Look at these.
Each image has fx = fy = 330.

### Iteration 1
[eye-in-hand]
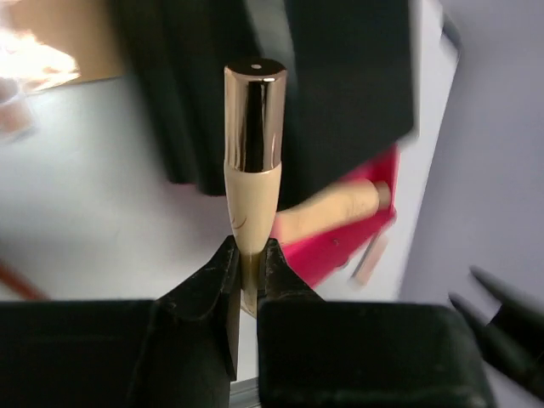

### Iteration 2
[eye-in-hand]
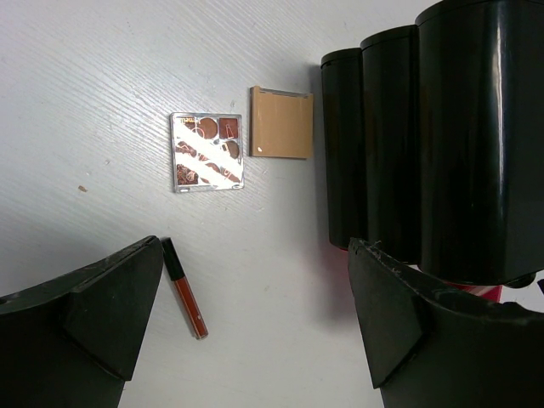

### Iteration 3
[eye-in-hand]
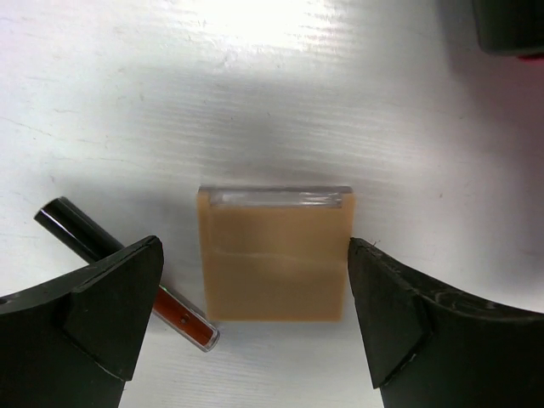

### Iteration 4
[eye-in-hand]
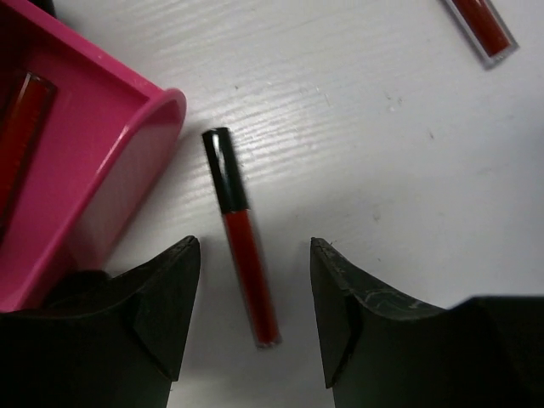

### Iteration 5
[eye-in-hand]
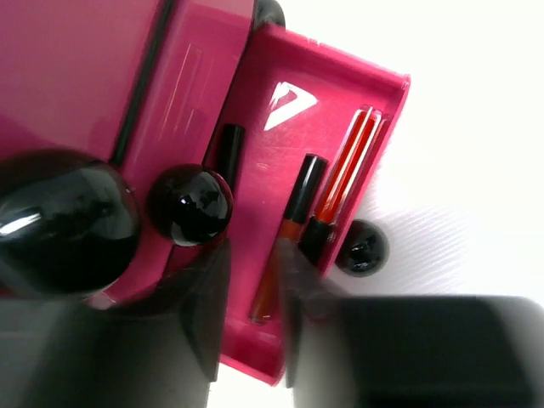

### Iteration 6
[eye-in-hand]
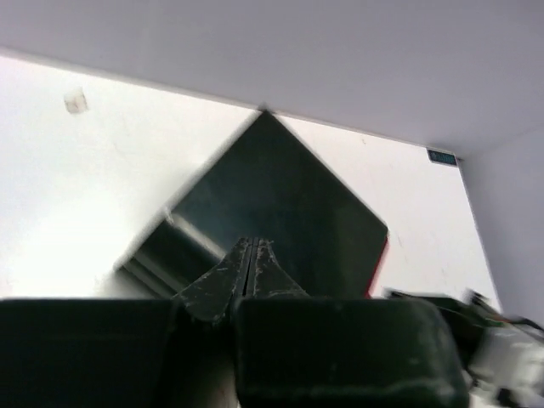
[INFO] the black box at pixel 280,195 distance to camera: 30.2cm
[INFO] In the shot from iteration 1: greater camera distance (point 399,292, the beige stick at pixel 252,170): point 399,292
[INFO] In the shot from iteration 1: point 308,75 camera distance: 19.3cm
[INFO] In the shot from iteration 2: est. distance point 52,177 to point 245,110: 17.7cm
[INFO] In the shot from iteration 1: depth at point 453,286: 73.3cm
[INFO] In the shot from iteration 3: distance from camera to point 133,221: 15.6cm
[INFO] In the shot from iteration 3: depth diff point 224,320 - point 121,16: 4.7cm
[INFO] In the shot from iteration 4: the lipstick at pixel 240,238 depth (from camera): 15.3cm
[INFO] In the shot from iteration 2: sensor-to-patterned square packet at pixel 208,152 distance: 31.2cm
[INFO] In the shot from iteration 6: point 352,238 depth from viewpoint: 32.7cm
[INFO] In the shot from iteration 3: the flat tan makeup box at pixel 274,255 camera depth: 15.2cm
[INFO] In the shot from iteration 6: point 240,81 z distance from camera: 49.8cm
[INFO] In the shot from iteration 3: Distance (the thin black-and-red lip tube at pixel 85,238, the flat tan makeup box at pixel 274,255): 8.6cm
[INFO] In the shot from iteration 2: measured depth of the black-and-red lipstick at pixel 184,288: 30.8cm
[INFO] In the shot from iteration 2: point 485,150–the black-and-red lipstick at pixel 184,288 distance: 26.2cm
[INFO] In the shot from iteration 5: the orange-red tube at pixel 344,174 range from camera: 17.8cm
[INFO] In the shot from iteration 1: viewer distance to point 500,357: 28.8cm
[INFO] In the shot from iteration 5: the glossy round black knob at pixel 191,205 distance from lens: 11.2cm
